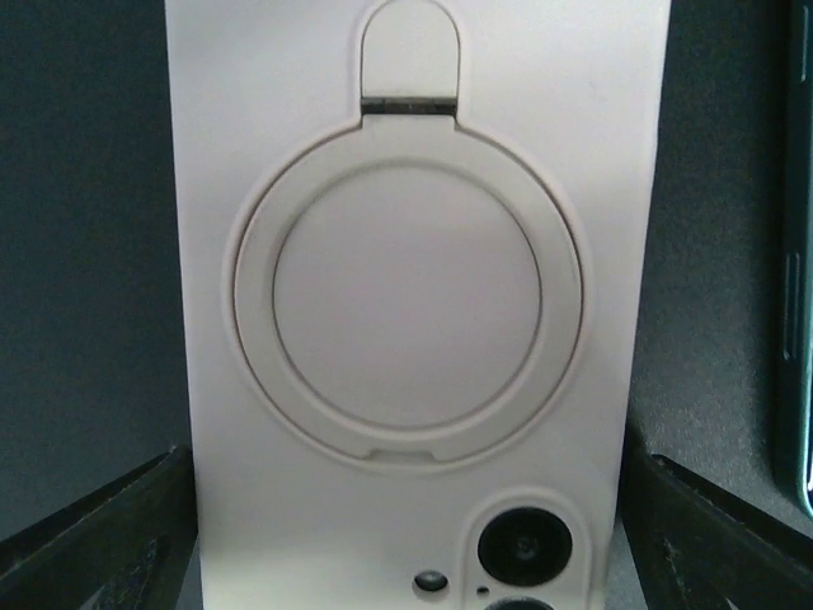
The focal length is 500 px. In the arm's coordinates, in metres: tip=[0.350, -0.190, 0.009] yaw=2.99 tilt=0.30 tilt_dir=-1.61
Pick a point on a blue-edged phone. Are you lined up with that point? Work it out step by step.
Blue-edged phone: pixel (794, 435)
Where the gripper would land: (411, 481)
Error right in the picture: about 0.068 m
Error up in the picture: about 0.011 m
Picture right, in the arm's axes = (cos(yaw), sin(yaw)) = (cos(2.99), sin(2.99)) = (-0.989, 0.151)
Picture up, in the arm's axes = (-sin(yaw), cos(yaw)) = (-0.151, -0.989)
Move = error right * picture right + error up * picture up = 0.068 * (-0.989, 0.151) + 0.011 * (-0.151, -0.989) = (-0.069, -0.001) m
New position = tip + move = (0.350, -0.190) + (-0.069, -0.001) = (0.281, -0.191) m
Length of the move = sqrt((-0.069)^2 + (-0.001)^2) = 0.069 m
Lined up (within 0.02 m)? 0.069 >= 0.02, so no
